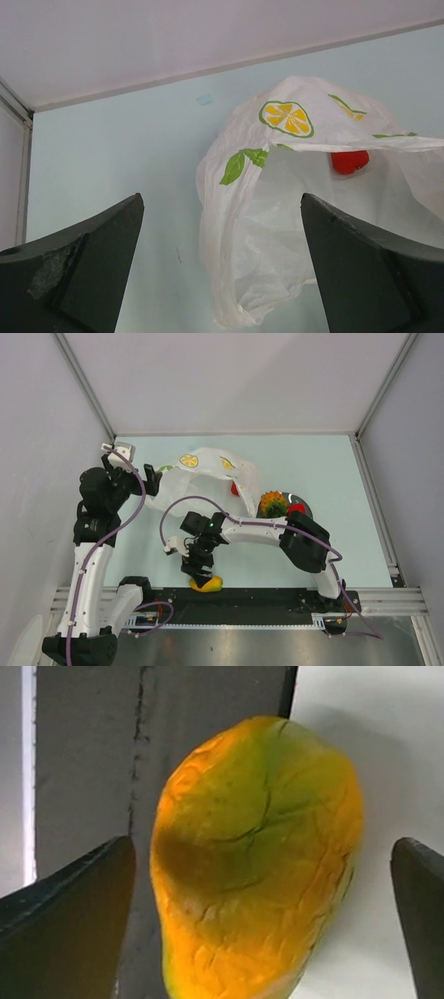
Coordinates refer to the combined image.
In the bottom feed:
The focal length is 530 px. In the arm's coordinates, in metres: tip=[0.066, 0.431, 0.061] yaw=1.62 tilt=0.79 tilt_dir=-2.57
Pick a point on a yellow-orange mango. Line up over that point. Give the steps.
Yellow-orange mango: at (254, 865)
Where the gripper would land: (255, 837)
Offset right in the picture ≈ 0.006 m
Offset up in the picture ≈ -0.002 m
Picture right, in the arm's axes = (cos(yaw), sin(yaw)) = (cos(1.62), sin(1.62)) = (-0.049, 0.999)
Picture up, in the arm's axes = (-sin(yaw), cos(yaw)) = (-0.999, -0.049)
Move = offset right * picture right + offset up * picture up = 0.006 * (-0.049, 0.999) + (-0.002) * (-0.999, -0.049) = (0.002, 0.006) m
New position = tip + move = (0.066, 0.431) + (0.002, 0.006) = (0.068, 0.437) m
Distance to move = sqrt(0.002^2 + 0.006^2) = 0.006 m
Lined up before the move (within 0.02 m)? 0.006 < 0.02, so yes
